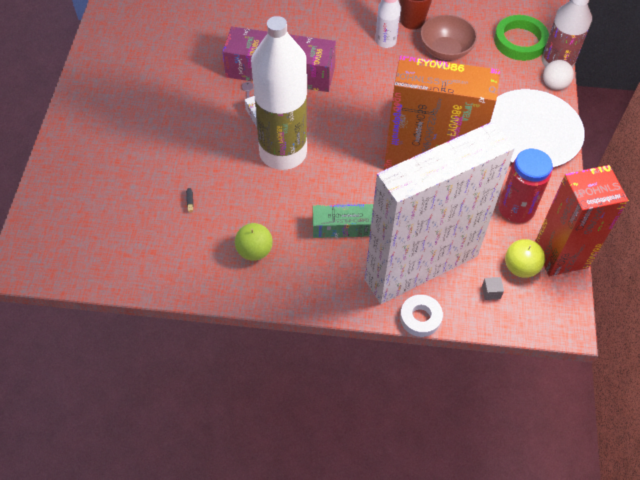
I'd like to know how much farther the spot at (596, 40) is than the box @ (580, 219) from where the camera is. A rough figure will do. Close to 1.4 metres.
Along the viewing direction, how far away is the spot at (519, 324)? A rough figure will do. The depth is 1.3 metres.
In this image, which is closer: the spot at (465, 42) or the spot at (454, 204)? The spot at (454, 204) is closest.
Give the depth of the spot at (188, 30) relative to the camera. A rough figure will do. Its depth is about 1.6 metres.
